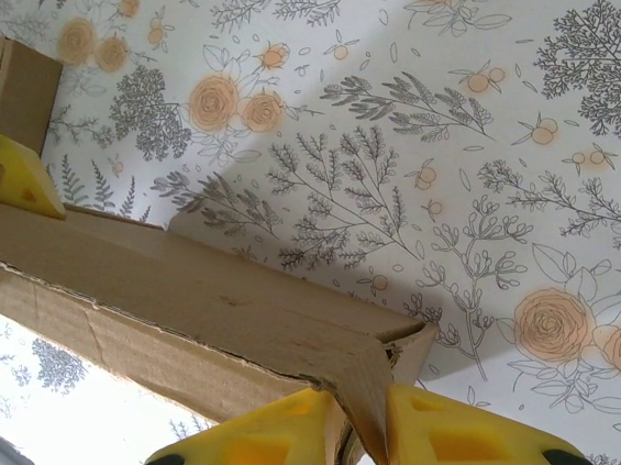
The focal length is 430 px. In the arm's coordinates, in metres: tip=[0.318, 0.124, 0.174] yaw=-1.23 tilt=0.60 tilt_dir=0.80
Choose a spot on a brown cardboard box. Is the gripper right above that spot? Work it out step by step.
Brown cardboard box: pixel (30, 74)
Going straight down, the gripper lands at: (364, 401)
Error right in the picture ≈ -0.298 m
Error up in the picture ≈ 0.188 m
Picture right, in the arm's axes = (cos(yaw), sin(yaw)) = (cos(-1.23), sin(-1.23)) = (0.334, -0.942)
Picture up, in the arm's axes = (-sin(yaw), cos(yaw)) = (0.942, 0.334)
Move = error right × picture right + error up × picture up = -0.298 × (0.334, -0.942) + 0.188 × (0.942, 0.334) = (0.078, 0.344) m
Target = tip + move = (0.318, 0.124) + (0.078, 0.344) = (0.396, 0.468) m
Distance to move = √(0.078² + 0.344²) = 0.353 m
Lined up (within 0.02 m)? 0.353 ≥ 0.02, so no
